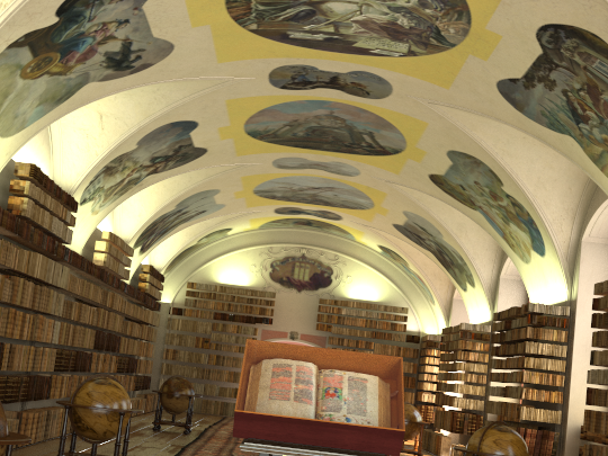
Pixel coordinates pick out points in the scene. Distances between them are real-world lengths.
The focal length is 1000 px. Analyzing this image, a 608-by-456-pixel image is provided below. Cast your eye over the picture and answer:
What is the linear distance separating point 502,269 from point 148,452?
13.4 m

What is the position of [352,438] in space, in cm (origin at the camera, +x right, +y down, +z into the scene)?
(36, 154, 730)

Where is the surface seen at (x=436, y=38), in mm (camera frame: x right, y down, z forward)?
(2125, -3037, 16127)

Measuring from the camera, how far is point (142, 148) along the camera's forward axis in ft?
72.2

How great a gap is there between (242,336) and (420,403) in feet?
23.8

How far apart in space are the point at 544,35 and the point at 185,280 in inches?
1020

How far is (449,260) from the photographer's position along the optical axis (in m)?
31.1

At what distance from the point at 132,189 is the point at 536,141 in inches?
401

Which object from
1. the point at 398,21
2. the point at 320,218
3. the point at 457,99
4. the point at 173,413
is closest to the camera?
the point at 398,21

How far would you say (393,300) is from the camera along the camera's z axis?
38.6m

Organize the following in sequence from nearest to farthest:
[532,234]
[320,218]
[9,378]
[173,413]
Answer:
[9,378] < [532,234] < [173,413] < [320,218]

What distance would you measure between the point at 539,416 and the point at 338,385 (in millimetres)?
13949

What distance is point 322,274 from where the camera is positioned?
3870 centimetres

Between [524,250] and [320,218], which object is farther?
[320,218]

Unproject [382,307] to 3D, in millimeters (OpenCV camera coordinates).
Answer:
(2956, 3024, 37733)

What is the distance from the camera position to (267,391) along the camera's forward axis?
24.4ft

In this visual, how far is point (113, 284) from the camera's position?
26.1 m

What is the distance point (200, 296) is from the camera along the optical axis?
37.6m

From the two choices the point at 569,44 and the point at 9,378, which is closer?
the point at 569,44

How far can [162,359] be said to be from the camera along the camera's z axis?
3804 cm

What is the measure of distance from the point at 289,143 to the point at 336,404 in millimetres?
17894

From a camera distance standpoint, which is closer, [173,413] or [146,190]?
[173,413]

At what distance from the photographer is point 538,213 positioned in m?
21.0
